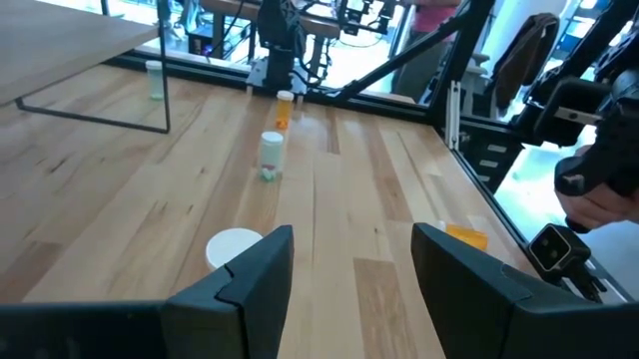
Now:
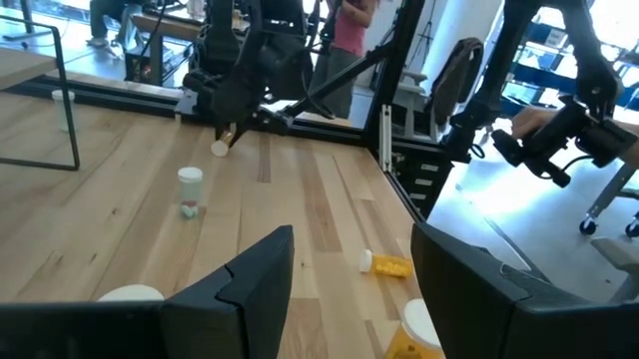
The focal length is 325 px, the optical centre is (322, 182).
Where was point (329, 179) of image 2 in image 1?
[396, 154]
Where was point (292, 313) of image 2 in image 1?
[369, 273]
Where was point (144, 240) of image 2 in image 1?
[230, 197]
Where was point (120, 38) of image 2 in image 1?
[182, 20]
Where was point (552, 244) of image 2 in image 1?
[623, 244]
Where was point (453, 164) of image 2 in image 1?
[524, 145]
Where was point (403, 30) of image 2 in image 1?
[480, 1]
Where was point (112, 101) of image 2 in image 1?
[190, 73]
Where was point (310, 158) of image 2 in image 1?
[375, 132]
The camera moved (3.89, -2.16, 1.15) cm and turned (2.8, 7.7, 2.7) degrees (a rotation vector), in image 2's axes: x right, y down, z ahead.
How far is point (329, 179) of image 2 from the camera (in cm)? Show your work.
Match in image 1: (396, 154)
Lens distortion: small
Without the rotation = (396, 154) rotated by (-2.8, -7.7, -2.7) degrees = (350, 168)
Disparity in x = 350 - 329 = 21 px
Pixels from centre = 350 - 322 = 28 px
Depth = (focal length * move right - pixels from centre * move ahead) / disparity = (325 * 3.89 - 28 * 1.15) / 21 = (1264.25 - 32.2) / 21 = 1232.05 / 21 = 58.7 cm
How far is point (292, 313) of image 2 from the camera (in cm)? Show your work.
Match in image 1: (369, 273)
Lens distortion: small
Without the rotation = (369, 273) rotated by (-2.8, -7.7, -2.7) degrees = (330, 288)
Disparity in x = 330 - 292 = 38 px
Pixels from centre = 330 - 322 = 8 px
Depth = (focal length * move right - pixels from centre * move ahead) / disparity = (325 * 3.89 - 8 * 1.15) / 38 = (1264.25 - 9.2) / 38 = 1255.05 / 38 = 33.0 cm
